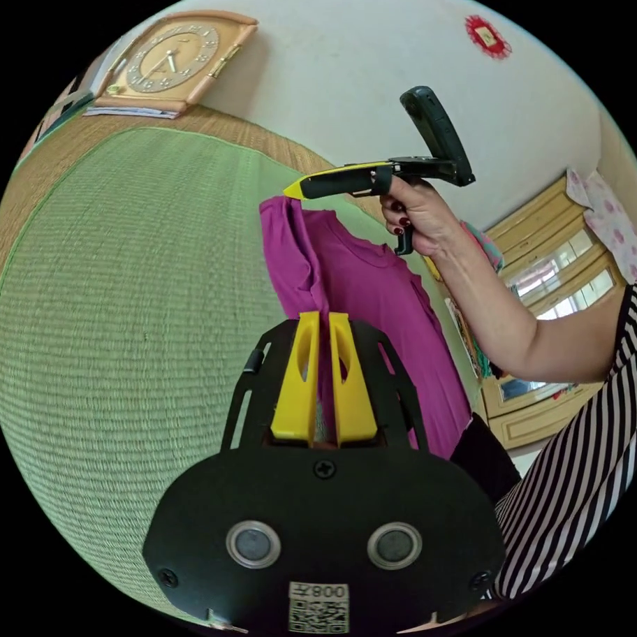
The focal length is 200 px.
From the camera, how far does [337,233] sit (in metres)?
0.330

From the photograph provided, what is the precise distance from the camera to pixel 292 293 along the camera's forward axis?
195mm

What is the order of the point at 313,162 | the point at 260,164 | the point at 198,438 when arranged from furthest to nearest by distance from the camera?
the point at 313,162 > the point at 260,164 > the point at 198,438

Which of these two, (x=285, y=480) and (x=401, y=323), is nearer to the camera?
(x=285, y=480)

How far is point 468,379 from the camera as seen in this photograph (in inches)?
20.24

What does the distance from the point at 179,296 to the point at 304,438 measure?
0.505 feet

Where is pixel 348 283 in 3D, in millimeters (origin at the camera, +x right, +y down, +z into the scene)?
(46, -52, 292)

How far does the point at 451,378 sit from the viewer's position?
0.404 m

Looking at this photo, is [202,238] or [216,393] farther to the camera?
[202,238]

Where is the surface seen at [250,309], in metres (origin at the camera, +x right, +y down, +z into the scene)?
(-0.065, -0.009, 0.182)

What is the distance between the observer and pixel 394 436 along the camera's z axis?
5.8 centimetres

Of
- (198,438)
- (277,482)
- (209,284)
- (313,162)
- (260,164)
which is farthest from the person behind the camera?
(313,162)

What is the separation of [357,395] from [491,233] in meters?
1.813

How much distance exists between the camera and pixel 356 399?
0.072 metres

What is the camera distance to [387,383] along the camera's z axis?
0.077 metres

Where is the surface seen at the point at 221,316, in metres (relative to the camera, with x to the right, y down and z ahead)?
(-0.085, -0.002, 0.161)

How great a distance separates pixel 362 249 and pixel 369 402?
0.341 meters

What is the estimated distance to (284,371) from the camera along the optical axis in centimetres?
8.4

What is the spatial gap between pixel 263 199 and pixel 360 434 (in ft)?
1.050

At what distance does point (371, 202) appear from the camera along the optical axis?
0.661 m

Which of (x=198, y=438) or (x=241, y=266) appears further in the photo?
(x=241, y=266)

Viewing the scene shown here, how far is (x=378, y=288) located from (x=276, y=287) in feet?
0.691

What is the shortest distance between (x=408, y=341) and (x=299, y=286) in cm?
24.2
